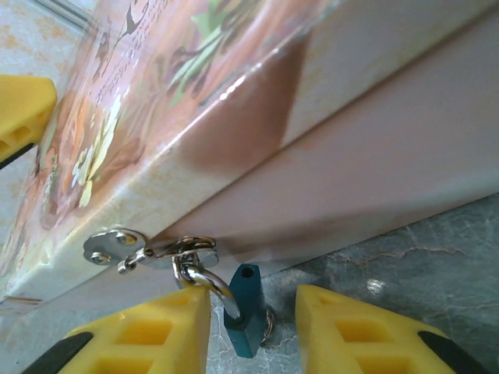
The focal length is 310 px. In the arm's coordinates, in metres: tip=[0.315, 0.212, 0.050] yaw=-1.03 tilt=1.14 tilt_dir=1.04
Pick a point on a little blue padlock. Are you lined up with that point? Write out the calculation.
Little blue padlock: pixel (248, 330)
Where the gripper would land if it went straight down: (253, 299)
Gap right in the image ≈ -0.010 m
Gap up in the image ≈ -0.009 m
Image right, in the arm's axes = (cos(yaw), sin(yaw)) = (cos(-1.03), sin(-1.03)) = (0.515, -0.857)
Image up, in the arm's axes = (-sin(yaw), cos(yaw)) = (0.857, 0.515)
Move = gap right * image right + gap up * image up = -0.010 * (0.515, -0.857) + (-0.009) * (0.857, 0.515) = (-0.013, 0.004) m
Goal = tip + move = (0.315, 0.212) + (-0.013, 0.004) = (0.302, 0.216) m
Distance to move = sqrt((-0.013)^2 + 0.004^2) = 0.014 m
Lined up (within 0.02 m)? 0.014 < 0.02, so yes
